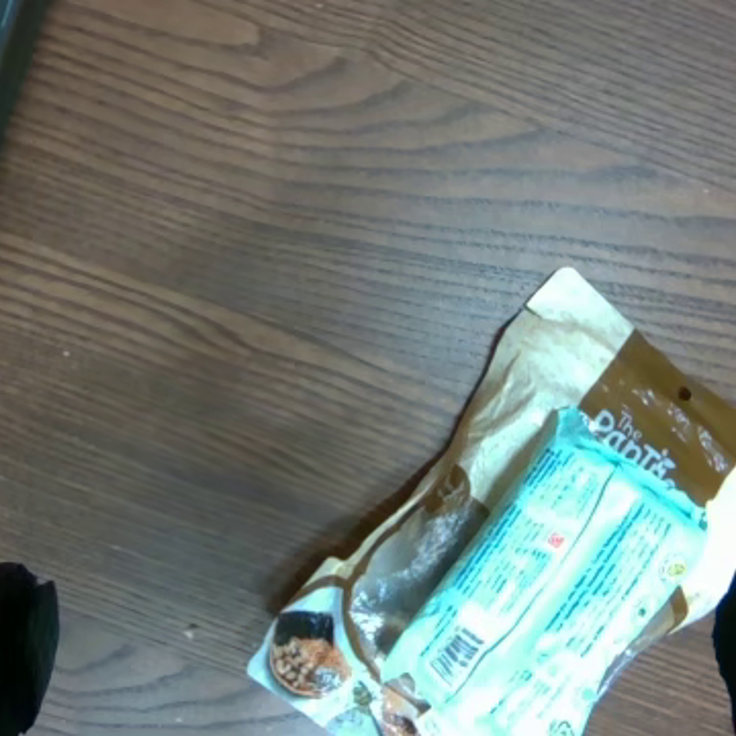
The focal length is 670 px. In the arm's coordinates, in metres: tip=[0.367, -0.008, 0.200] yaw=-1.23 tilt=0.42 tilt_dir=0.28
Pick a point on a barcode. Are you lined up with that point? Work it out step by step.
Barcode: pixel (456, 655)
Going straight down, the gripper lands at: (347, 427)
Error right in the picture ~ 0.043 m
Error up in the picture ~ -0.082 m
Picture right, in the arm's axes = (cos(yaw), sin(yaw)) = (cos(-1.23), sin(-1.23)) = (0.334, -0.942)
Picture up, in the arm's axes = (-sin(yaw), cos(yaw)) = (0.942, 0.334)
Move = error right * picture right + error up * picture up = 0.043 * (0.334, -0.942) + (-0.082) * (0.942, 0.334) = (-0.063, -0.068) m
Target = tip + move = (0.367, -0.008) + (-0.063, -0.068) = (0.304, -0.076) m
Length of the move = sqrt((-0.063)**2 + (-0.068)**2) = 0.093 m
Lined up (within 0.02 m)? 0.093 >= 0.02, so no
